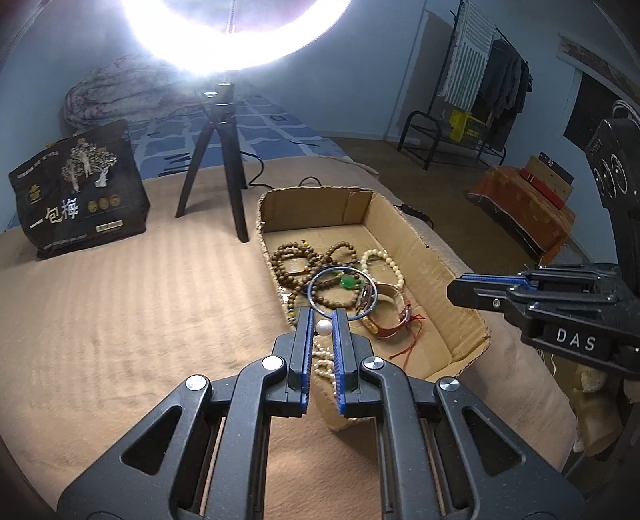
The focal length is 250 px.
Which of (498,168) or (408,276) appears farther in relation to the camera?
(498,168)

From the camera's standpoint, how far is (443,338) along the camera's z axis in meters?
0.240

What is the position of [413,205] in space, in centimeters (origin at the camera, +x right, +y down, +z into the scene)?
(47.7, -23.9, 119.4)

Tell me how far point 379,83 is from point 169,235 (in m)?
1.926

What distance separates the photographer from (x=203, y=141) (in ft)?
0.885

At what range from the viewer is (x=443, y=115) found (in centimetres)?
179.7

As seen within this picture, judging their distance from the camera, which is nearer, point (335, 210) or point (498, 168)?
point (335, 210)

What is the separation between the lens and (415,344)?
0.234 m

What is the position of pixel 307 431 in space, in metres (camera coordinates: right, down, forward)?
(-0.011, 0.147, 0.163)

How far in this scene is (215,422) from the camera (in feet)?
0.203

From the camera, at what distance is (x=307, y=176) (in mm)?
463

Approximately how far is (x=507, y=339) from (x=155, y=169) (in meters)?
0.729

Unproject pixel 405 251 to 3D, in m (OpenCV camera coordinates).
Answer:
(0.108, -0.001, 0.301)

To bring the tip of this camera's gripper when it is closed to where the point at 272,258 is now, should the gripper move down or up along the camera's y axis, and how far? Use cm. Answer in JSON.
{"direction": "up", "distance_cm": 2.8}

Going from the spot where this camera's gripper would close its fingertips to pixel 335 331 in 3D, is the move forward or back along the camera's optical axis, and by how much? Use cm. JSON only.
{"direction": "back", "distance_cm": 2.8}

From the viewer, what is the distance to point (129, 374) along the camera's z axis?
15.6 centimetres

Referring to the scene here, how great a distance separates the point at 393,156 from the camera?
169.0 centimetres

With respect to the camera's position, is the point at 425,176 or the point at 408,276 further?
the point at 425,176

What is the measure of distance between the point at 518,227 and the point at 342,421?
63.21 inches

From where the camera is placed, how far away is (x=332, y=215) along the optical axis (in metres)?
0.348

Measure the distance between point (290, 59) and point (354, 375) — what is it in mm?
1714

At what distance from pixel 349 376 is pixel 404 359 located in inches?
6.87

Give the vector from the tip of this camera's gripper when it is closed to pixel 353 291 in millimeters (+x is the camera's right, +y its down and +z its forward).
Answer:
(38, 10, 148)

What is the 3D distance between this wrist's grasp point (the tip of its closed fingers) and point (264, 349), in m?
0.111

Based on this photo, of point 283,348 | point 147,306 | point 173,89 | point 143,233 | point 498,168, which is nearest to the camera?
point 283,348

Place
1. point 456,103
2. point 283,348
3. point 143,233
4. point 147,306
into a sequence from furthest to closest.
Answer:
point 456,103 > point 143,233 > point 147,306 > point 283,348

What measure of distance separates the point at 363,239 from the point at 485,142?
237.5cm
